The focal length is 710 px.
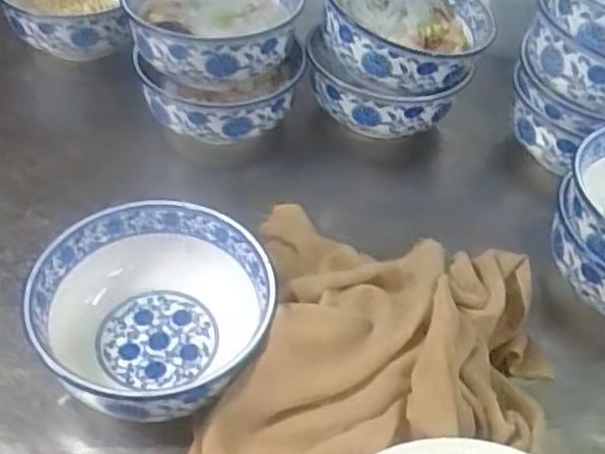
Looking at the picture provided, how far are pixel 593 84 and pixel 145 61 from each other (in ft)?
1.33

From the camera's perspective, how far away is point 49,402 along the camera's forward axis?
517 millimetres

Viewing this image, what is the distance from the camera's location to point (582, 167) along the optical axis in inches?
23.99

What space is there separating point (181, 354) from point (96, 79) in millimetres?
427

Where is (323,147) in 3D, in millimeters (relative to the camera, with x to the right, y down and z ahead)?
(22, -84, 755)

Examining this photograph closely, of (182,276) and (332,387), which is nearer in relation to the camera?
(332,387)

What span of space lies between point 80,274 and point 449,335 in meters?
0.28

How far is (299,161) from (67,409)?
34.3cm

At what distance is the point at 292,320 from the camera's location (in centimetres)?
49.6

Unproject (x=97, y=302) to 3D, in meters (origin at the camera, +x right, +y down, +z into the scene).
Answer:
(-0.151, 0.055, 0.521)

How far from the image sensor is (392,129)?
70.8cm

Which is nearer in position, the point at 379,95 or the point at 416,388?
the point at 416,388

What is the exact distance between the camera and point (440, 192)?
71.5cm

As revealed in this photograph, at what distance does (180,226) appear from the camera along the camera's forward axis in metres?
0.56

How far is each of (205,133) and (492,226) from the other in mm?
303

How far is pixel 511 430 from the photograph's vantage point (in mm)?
485

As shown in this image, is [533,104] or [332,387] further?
[533,104]

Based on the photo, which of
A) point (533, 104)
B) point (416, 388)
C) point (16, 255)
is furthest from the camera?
point (533, 104)

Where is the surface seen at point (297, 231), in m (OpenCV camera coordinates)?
(-0.005, 0.004, 0.629)

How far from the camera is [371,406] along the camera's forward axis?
1.538ft

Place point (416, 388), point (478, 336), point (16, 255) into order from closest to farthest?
1. point (416, 388)
2. point (478, 336)
3. point (16, 255)

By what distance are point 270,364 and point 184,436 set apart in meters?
0.09

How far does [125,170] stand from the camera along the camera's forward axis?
696mm
